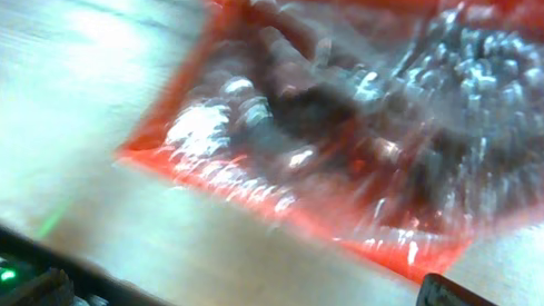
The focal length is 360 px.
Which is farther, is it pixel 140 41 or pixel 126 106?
pixel 126 106

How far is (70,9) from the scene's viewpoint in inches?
4.60

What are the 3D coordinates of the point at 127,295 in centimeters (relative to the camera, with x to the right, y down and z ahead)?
(-14.3, 14.1, 34.3)

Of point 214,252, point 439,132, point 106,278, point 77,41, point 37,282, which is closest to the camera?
point 37,282

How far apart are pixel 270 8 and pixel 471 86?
0.052 meters

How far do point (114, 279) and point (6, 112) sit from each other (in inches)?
8.31

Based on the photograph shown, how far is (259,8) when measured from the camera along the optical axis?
9.4cm

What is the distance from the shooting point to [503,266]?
4.97 inches

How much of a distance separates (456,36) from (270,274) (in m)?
0.156

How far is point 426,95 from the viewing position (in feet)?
0.310

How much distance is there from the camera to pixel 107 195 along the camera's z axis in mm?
209

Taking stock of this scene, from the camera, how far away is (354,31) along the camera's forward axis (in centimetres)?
8.9

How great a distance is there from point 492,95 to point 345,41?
3.6 cm

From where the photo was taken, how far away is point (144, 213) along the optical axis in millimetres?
207

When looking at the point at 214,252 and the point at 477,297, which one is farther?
the point at 214,252

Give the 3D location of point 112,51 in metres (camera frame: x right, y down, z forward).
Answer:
(-0.056, -0.036, 0.123)

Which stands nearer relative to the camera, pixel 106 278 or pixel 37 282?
pixel 37 282

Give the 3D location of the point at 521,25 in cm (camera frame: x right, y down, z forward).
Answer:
(5.0, -2.6, 7.7)

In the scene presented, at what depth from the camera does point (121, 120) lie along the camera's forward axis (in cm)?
15.1

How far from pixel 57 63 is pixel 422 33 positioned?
0.436ft

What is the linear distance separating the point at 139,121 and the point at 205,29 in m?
0.060

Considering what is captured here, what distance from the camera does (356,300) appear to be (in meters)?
0.184

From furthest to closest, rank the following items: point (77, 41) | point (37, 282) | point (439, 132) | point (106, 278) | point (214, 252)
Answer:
point (106, 278)
point (214, 252)
point (77, 41)
point (439, 132)
point (37, 282)
